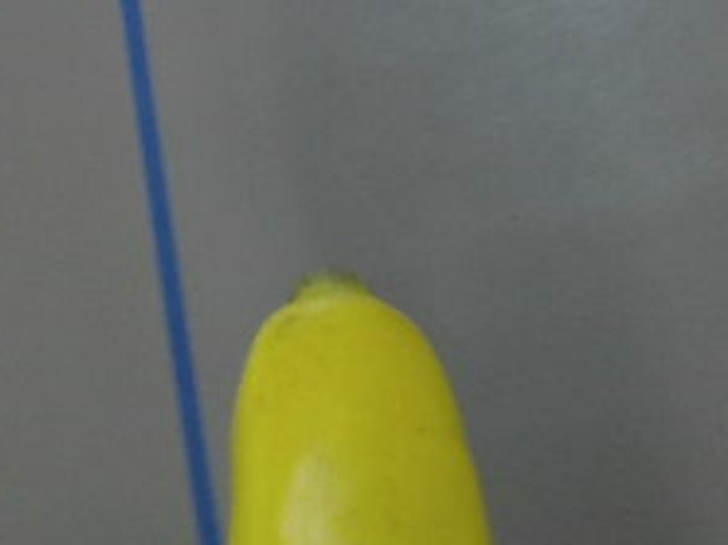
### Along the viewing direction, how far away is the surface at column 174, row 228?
approx. 52.2 centimeters

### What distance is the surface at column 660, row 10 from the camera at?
approx. 47.2 centimeters

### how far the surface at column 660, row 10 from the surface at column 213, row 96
approx. 20.2 centimeters

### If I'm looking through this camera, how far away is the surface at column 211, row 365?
approx. 50.8 centimeters

